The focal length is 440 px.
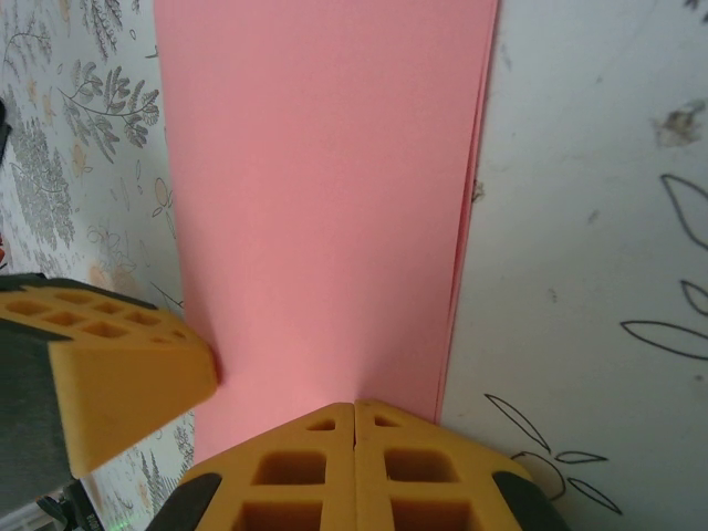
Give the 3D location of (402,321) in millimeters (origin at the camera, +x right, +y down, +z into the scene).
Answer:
(8, 9, 71)

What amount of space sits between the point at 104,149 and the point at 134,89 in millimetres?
40

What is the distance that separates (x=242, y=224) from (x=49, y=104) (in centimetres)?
14.9

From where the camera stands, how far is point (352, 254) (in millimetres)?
75

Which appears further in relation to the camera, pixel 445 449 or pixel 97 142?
pixel 97 142

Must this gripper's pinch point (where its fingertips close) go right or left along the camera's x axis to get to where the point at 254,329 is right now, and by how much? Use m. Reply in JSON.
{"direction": "left", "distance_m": 0.025}

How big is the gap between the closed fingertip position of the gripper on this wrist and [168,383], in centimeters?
5.5

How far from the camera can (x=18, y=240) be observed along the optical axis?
31.9cm

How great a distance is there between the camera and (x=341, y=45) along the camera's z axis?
0.066 metres

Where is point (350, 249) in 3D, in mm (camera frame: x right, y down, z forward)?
(-1, -3, 75)

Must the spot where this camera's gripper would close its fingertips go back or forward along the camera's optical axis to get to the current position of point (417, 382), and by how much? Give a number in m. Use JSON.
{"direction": "back", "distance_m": 0.022}

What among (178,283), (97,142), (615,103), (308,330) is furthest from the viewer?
(97,142)

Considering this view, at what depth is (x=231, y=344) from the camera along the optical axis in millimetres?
115

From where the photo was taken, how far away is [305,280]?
86 mm

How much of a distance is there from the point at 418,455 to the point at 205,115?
0.083 meters

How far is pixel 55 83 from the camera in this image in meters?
0.172

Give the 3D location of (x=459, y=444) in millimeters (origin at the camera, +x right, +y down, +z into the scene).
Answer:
(17, 29, 70)

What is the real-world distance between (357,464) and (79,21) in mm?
160

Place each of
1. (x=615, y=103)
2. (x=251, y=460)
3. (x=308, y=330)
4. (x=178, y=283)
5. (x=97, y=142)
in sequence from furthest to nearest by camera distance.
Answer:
(x=97, y=142) → (x=178, y=283) → (x=308, y=330) → (x=251, y=460) → (x=615, y=103)

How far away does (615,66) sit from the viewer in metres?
0.042

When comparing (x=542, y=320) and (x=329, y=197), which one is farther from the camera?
(x=329, y=197)

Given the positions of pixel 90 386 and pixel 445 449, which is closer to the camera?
pixel 445 449

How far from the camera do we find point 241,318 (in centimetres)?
10.8

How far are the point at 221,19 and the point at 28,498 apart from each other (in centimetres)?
11.7

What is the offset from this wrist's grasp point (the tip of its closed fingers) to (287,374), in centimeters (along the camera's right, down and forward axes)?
(-1.6, -0.9, 0.6)

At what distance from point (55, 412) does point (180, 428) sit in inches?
2.69

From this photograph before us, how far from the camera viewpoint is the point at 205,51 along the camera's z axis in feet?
0.304
